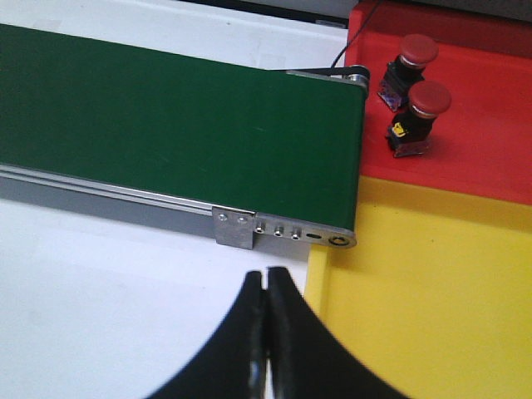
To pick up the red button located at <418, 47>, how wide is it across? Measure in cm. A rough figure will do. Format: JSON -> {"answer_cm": 4}
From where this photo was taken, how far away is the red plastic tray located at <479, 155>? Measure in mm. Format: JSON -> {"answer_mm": 436}
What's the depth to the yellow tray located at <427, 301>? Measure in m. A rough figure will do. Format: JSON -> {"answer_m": 0.36}
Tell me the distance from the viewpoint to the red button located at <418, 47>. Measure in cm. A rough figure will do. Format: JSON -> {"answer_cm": 40}
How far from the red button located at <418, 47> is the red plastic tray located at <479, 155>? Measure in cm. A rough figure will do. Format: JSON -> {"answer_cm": 13}
